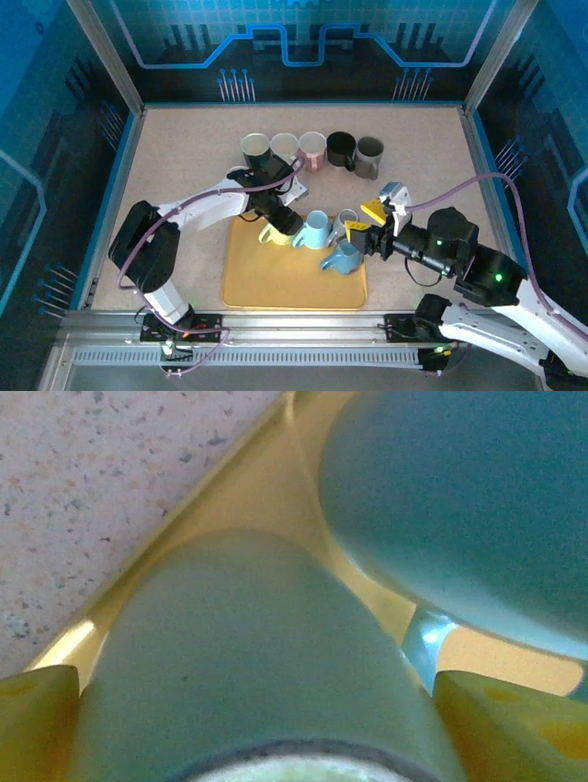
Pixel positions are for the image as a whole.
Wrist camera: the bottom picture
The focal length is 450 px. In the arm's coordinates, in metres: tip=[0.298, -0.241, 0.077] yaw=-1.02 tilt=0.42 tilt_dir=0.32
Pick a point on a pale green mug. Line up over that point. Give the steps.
Pale green mug: at (238, 597)
Going straight down, the gripper lands at: (255, 693)
Error right in the image ~ -0.004 m
Error up in the image ~ 0.020 m
Image right, in the arm's axes = (cos(yaw), sin(yaw)) = (cos(-1.02), sin(-1.02)) = (0.523, -0.852)
Image up, in the arm's axes = (-sin(yaw), cos(yaw)) = (0.852, 0.523)
Move = error right * image right + error up * image up = -0.004 * (0.523, -0.852) + 0.020 * (0.852, 0.523) = (0.015, 0.014) m
Goal = tip + move = (0.298, -0.241) + (0.015, 0.014) = (0.313, -0.227) m
Distance to move = sqrt(0.015**2 + 0.014**2) = 0.021 m
Lined up before moving (within 0.02 m)? 0.021 >= 0.02, so no
